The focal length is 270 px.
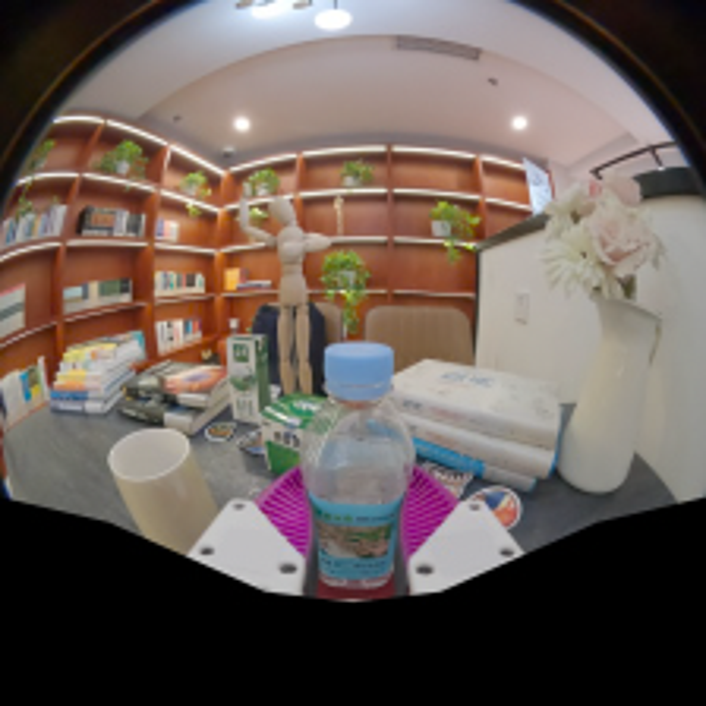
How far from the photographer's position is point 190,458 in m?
0.17

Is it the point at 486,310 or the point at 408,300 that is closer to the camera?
the point at 486,310

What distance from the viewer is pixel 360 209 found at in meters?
2.17

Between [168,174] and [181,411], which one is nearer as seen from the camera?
[181,411]

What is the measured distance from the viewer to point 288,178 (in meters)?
2.17

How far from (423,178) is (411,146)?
0.32 metres

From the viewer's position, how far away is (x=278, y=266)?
95.05 inches

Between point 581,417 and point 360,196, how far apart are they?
239.4cm

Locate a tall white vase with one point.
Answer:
(609, 392)

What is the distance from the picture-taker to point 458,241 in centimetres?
197.7

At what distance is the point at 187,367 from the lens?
51.7 centimetres

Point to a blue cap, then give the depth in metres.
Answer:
(360, 373), 0.106 metres

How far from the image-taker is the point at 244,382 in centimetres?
37.9

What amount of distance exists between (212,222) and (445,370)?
288.7cm

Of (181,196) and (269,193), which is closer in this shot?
(181,196)

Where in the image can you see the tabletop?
(70,480)

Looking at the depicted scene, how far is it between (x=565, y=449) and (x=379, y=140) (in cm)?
255.8

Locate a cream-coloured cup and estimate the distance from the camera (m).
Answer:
(159, 486), 0.133 m

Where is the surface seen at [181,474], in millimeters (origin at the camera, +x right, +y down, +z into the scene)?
(-123, 87, 151)

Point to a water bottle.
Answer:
(360, 474)

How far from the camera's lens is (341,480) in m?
0.10

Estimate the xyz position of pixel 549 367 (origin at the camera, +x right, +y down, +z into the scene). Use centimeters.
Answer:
(47.3, 3.8, 54.3)
